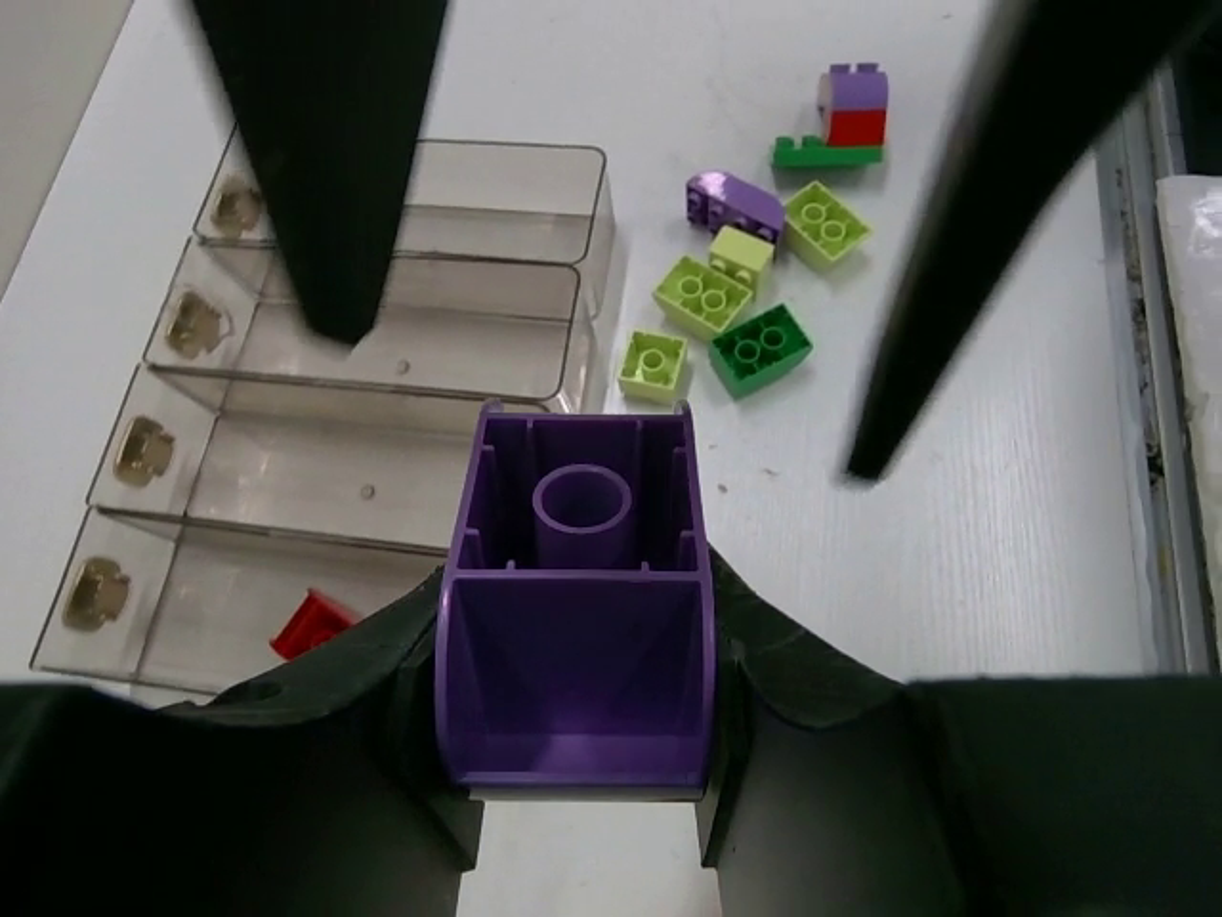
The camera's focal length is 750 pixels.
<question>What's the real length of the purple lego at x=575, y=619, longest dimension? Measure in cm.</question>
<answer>around 5 cm</answer>
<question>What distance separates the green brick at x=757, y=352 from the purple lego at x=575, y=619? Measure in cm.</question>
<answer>About 33 cm, straight-line.</answer>
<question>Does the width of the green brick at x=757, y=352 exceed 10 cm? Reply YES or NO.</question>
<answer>NO</answer>
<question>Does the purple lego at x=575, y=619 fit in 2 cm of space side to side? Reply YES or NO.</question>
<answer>NO</answer>
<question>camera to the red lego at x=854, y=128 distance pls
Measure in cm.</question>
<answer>The camera is 43 cm from the red lego at x=854, y=128.</answer>
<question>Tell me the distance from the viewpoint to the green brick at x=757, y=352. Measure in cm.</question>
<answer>Depth: 40 cm.</answer>
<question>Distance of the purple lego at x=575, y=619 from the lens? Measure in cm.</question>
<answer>Approximately 9 cm.</answer>
